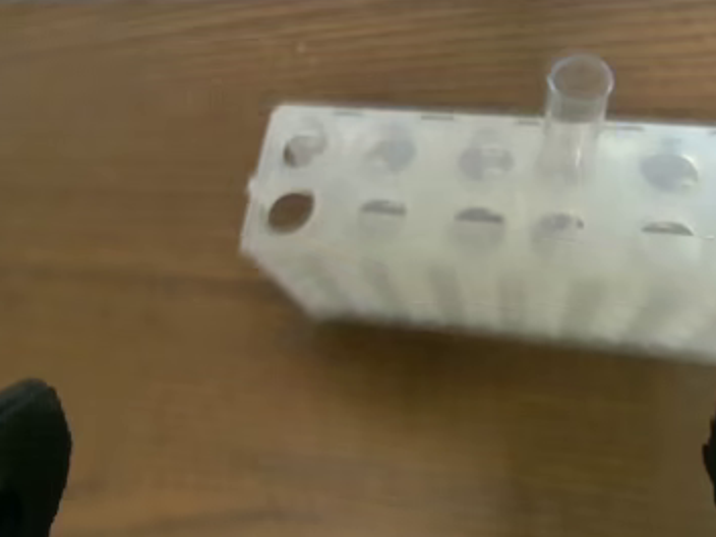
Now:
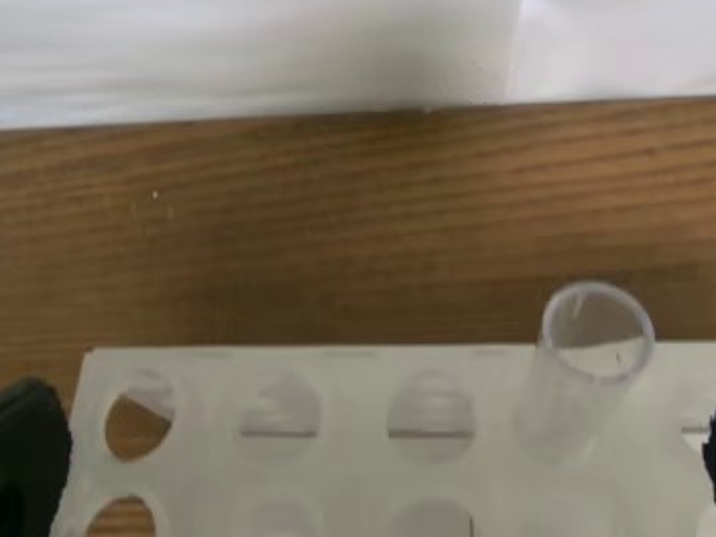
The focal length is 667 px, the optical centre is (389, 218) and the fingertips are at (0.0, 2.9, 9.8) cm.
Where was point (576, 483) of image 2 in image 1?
[570, 204]
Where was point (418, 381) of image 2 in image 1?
[479, 140]
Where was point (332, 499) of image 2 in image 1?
[418, 201]
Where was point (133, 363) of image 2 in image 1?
[303, 114]
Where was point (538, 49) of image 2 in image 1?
out of view
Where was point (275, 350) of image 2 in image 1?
[390, 116]
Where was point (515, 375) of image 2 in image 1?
[540, 137]
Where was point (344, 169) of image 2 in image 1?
[449, 37]
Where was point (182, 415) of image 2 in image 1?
[330, 146]
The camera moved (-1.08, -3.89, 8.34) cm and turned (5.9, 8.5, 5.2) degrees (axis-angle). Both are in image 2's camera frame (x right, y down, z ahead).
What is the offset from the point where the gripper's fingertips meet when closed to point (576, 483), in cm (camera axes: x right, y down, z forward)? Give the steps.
Match in image 1: (570, 204)
Lens distortion: small
Corrected for the turn = (570, 204) rotated by (-5.9, -8.5, -5.2) degrees = (469, 261)
Shift in y = 261 - 483 = -222 px
Pixels from centre = 261 - 218 = 43 px
Depth = (focal length * move down - pixels from centre * move ahead) / shift = (667 * (-3.89) - 43 * 8.34) / (-222) = (-2594.63 - 358.62) / (-222) = -2953.25 / (-222) = 13.3 cm
Right of the camera = (x - centre x) * depth / focal length = (576 - 389) * 13.3 / 667 = 3.7 cm
Down from the camera = (y - centre y) * depth / focal length = (483 - 218) * 13.3 / 667 = 5.3 cm
From the fingertips = (right, down, depth) - fingertips = (3.7, 5.3, 13.3) - (0.0, 2.9, 9.8) = (3.7, 2.4, 3.5) cm
If I closed now, would that point be between the fingertips? no
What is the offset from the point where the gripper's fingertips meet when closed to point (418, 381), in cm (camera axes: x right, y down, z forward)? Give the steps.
Match in image 1: (479, 140)
Lens distortion: small
Corrected for the turn = (479, 140) rotated by (-5.9, -8.5, -5.2) degrees = (375, 206)
Shift in y = 206 - 381 = -175 px
Pixels from centre = 206 - 218 = -12 px
Depth = (focal length * move down - pixels from centre * move ahead) / shift = (667 * (-3.89) - (-12) * 8.34) / (-175) = (-2594.63 - (-100.08)) / (-175) = -2494.55 / (-175) = 14.3 cm
Right of the camera = (x - centre x) * depth / focal length = (418 - 389) * 14.3 / 667 = 0.6 cm
Down from the camera = (y - centre y) * depth / focal length = (381 - 218) * 14.3 / 667 = 3.5 cm
From the fingertips = (right, down, depth) - fingertips = (0.6, 3.5, 14.3) - (0.0, 2.9, 9.8) = (0.6, 0.6, 4.5) cm
If I closed now, would that point be between the fingertips? no
